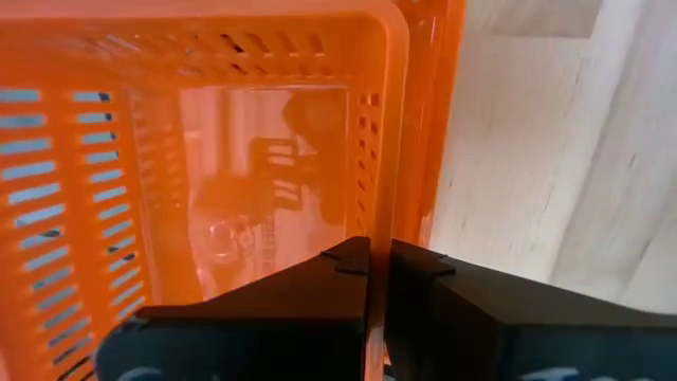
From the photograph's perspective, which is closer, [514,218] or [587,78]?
[587,78]

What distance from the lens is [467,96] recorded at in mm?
140

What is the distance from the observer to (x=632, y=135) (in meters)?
0.13

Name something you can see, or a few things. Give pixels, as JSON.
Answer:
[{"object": "inner orange basket", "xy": [382, 212]}]

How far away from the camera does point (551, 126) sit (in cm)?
13.3

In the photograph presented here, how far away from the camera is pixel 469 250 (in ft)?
0.55

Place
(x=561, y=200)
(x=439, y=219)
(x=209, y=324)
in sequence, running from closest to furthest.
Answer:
(x=209, y=324)
(x=561, y=200)
(x=439, y=219)

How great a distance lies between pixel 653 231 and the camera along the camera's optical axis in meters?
0.14

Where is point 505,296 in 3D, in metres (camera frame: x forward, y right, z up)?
(0.052, 0.025, -0.016)

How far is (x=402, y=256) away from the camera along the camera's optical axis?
0.258ft

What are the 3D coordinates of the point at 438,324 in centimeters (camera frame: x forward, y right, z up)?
(6.1, 1.7, -2.3)

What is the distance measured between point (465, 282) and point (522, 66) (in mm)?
105

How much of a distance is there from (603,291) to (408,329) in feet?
0.43

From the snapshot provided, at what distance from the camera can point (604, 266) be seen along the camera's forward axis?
0.485 feet

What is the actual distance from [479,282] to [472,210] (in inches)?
4.13

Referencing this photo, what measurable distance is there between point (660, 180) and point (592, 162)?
2.3 cm

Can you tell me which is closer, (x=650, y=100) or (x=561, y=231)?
(x=650, y=100)

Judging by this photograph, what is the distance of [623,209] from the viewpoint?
0.447ft
